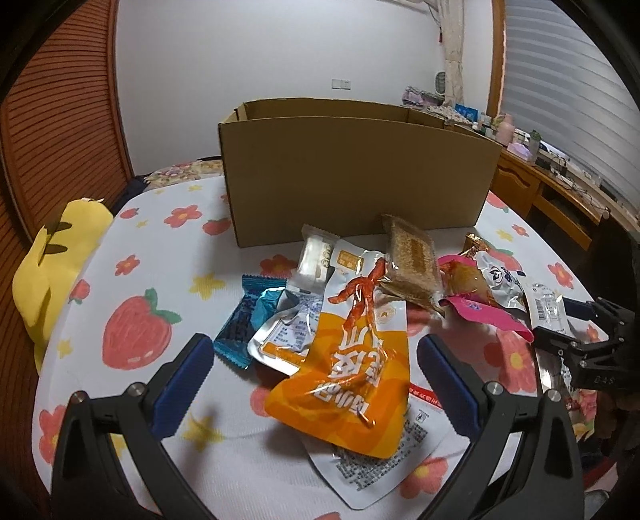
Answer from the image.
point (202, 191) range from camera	0.335 m
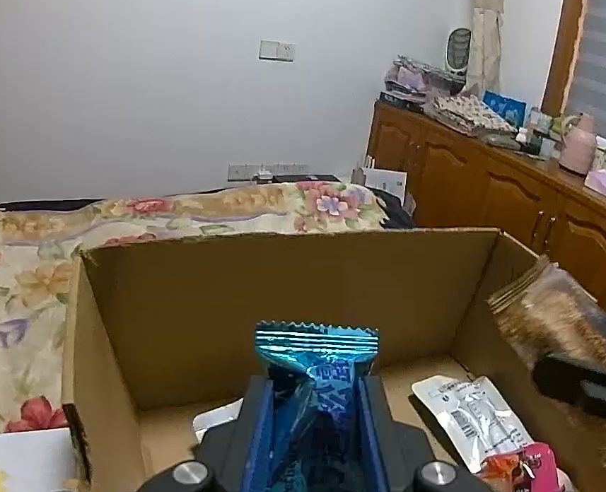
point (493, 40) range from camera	1.792 m
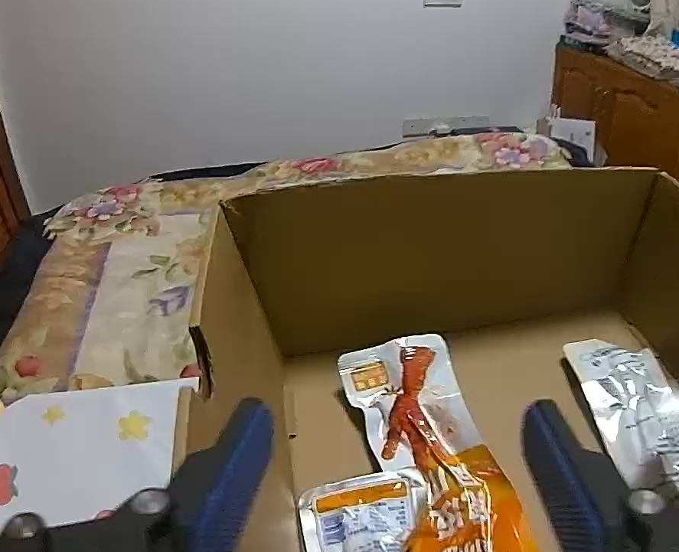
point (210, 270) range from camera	0.209 m
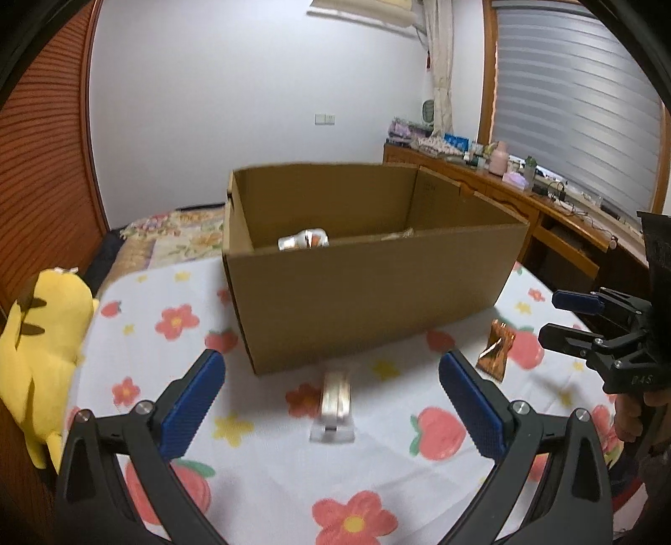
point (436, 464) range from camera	0.145 m
